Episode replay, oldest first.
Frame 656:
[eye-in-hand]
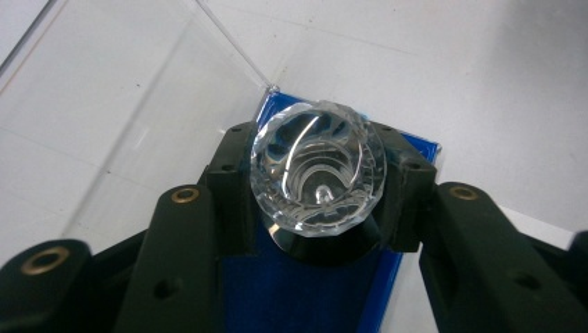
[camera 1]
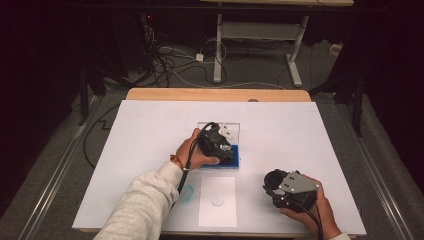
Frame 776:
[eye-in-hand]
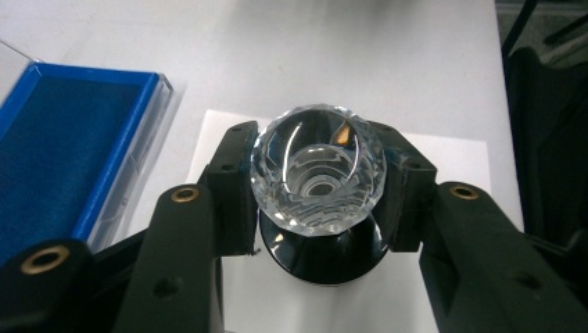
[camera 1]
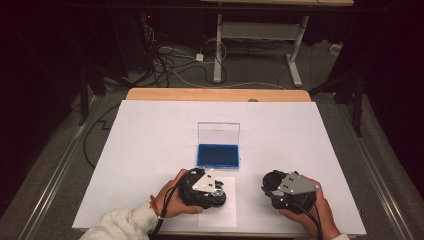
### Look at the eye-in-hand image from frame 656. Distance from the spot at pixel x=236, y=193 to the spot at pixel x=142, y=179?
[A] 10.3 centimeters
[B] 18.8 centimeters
[A] 10.3 centimeters

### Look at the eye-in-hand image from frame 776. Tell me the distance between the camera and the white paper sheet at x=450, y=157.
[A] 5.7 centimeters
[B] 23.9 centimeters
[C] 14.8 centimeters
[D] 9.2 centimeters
[C] 14.8 centimeters

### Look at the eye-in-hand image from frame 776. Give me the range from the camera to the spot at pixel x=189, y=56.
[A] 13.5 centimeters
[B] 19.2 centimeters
[B] 19.2 centimeters

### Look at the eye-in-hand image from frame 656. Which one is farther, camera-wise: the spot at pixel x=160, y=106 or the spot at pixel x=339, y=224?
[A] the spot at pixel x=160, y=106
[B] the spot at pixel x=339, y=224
[A] the spot at pixel x=160, y=106

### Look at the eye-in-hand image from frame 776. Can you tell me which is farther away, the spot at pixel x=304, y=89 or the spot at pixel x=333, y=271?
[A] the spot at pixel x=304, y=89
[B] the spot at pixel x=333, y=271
[A] the spot at pixel x=304, y=89

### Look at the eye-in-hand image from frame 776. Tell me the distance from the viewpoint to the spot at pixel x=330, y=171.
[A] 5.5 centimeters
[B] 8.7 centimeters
[B] 8.7 centimeters

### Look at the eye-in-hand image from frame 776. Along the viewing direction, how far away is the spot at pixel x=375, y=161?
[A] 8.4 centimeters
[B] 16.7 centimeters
[A] 8.4 centimeters

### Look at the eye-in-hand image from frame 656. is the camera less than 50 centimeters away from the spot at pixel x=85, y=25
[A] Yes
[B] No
[A] Yes

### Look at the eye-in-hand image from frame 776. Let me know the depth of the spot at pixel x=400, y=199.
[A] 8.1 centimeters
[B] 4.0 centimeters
[A] 8.1 centimeters

